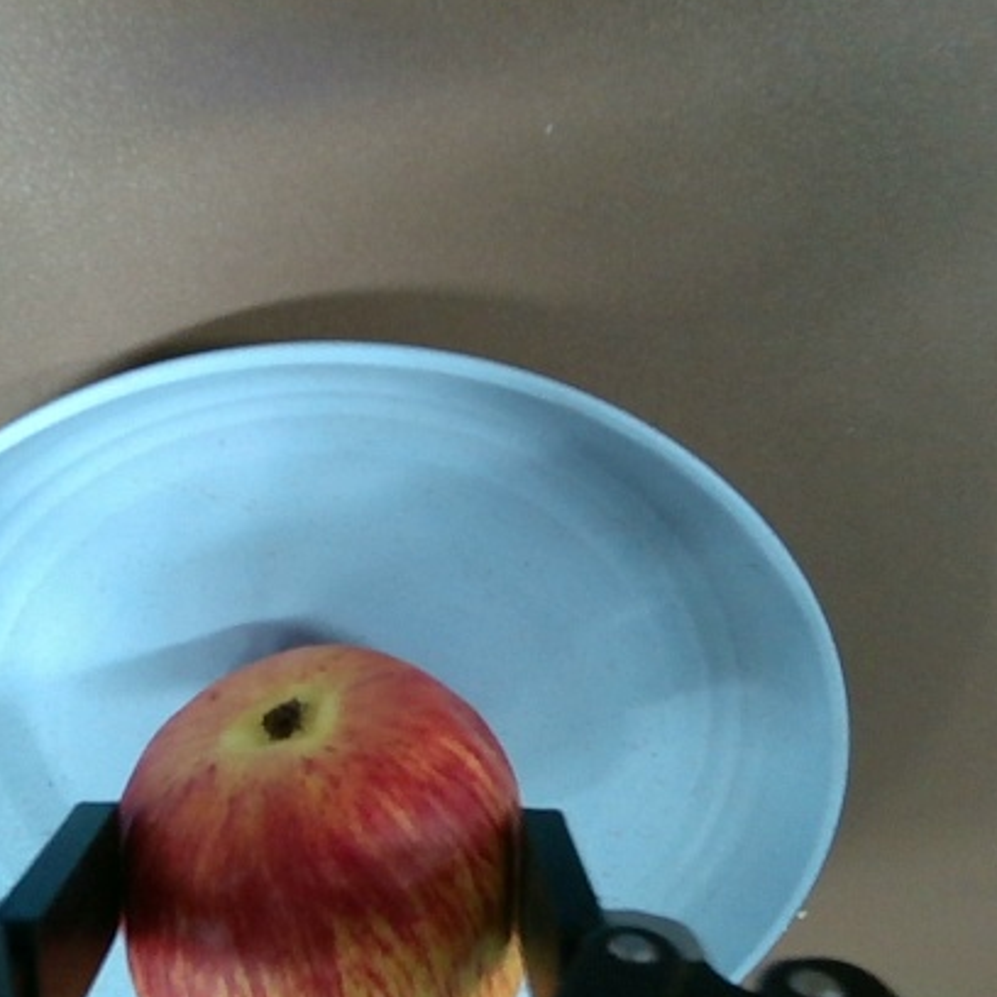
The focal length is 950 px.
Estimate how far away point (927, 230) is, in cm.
15.7
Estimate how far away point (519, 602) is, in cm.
18.1
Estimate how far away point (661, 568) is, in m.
0.17
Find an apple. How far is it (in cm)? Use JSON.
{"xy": [321, 876], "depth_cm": 12.7}
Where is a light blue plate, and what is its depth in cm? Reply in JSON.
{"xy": [326, 519], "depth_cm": 17.1}
